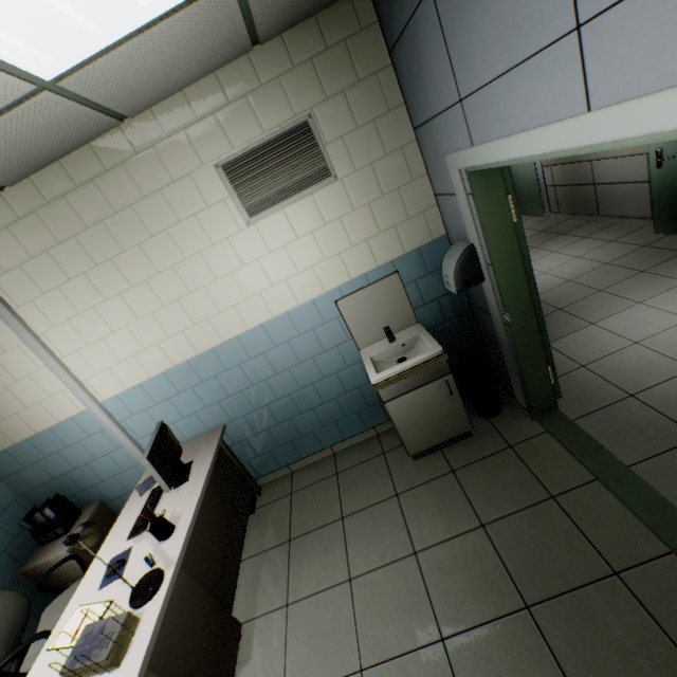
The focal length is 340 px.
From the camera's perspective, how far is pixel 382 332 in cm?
309

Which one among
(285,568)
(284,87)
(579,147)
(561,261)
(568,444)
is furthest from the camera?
(561,261)

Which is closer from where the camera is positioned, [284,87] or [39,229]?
[284,87]

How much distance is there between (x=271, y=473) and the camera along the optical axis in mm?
3590

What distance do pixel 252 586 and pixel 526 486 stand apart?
7.33ft

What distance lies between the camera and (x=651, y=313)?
328 centimetres

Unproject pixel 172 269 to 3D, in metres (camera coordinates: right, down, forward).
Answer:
(-1.33, -0.56, 2.72)

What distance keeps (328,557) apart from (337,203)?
275 centimetres

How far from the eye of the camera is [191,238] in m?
2.64

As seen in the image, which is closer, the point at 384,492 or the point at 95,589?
the point at 95,589

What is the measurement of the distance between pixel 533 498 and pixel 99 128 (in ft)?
12.5

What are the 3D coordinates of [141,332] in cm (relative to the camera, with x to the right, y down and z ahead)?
(-169, -5, 289)

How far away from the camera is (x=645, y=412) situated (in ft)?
8.14

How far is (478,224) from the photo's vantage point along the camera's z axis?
219cm

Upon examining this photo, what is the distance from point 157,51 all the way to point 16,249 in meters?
1.88

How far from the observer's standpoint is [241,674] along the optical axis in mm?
2188

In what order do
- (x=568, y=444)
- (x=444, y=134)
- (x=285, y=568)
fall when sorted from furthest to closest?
(x=285, y=568)
(x=568, y=444)
(x=444, y=134)

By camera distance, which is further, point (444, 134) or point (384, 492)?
point (384, 492)

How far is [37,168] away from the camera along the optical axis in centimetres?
233

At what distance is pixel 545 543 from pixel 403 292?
2005 mm

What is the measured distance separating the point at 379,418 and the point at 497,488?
4.18 feet

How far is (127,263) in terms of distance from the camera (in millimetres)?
2670

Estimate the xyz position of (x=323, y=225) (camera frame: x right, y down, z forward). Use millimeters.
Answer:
(-122, -900, 2703)
